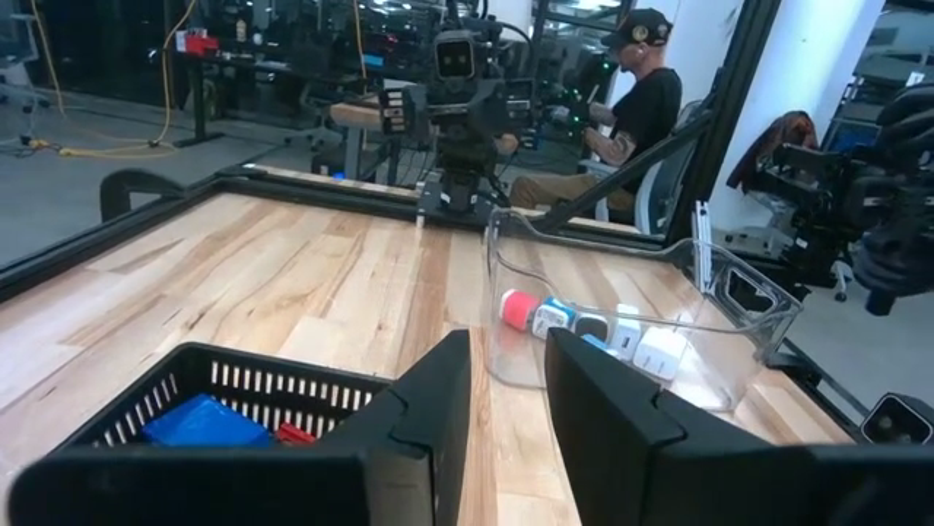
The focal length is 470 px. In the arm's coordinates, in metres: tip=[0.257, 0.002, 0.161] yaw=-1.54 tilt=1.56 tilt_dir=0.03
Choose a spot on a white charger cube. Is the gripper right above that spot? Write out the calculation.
White charger cube: at (663, 345)
Going straight down, the gripper lands: below the image
Offset right in the image: about 0.174 m
Offset up in the image: about 0.258 m
Image right, in the arm's axes = (cos(yaw), sin(yaw)) = (cos(-1.54), sin(-1.54)) = (0.031, -1.000)
Image up, in the arm's axes = (-sin(yaw), cos(yaw)) = (1.000, 0.031)
Move = offset right * image right + offset up * image up = 0.174 * (0.031, -1.000) + 0.258 * (1.000, 0.031) = (0.263, -0.166) m
Goal = tip + move = (0.257, 0.002) + (0.263, -0.166) = (0.520, -0.164) m
Distance to move = sqrt(0.263^2 + (-0.166)^2) = 0.311 m
Lined up (within 0.02 m)? 0.311 >= 0.02, so no
